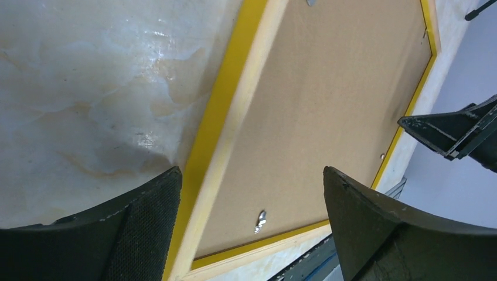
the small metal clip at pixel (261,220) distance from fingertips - 4 in
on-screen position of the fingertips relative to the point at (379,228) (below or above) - above
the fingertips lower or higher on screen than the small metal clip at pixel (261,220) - higher
